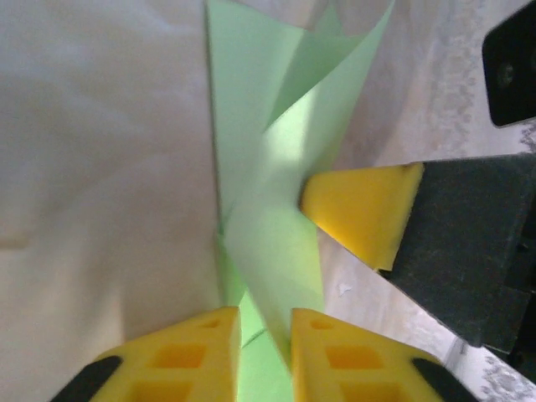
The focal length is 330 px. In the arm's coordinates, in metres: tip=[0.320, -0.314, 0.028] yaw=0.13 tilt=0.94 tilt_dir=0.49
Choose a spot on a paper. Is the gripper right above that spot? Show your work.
Paper: pixel (287, 83)
Where the gripper would land: (233, 310)
Error right in the picture ≈ 0.024 m
Error up in the picture ≈ 0.070 m
Picture right, in the arm's axes = (cos(yaw), sin(yaw)) = (cos(0.13), sin(0.13)) = (0.992, 0.130)
Picture up, in the arm's axes = (-sin(yaw), cos(yaw)) = (-0.130, 0.992)
Move = error right × picture right + error up × picture up = 0.024 × (0.992, 0.130) + 0.070 × (-0.130, 0.992) = (0.015, 0.073) m
Goal = tip + move = (0.320, -0.314) + (0.015, 0.073) = (0.335, -0.241) m
Distance to move = √(0.015² + 0.073²) = 0.075 m
Lined up (within 0.02 m)? 0.075 ≥ 0.02, so no
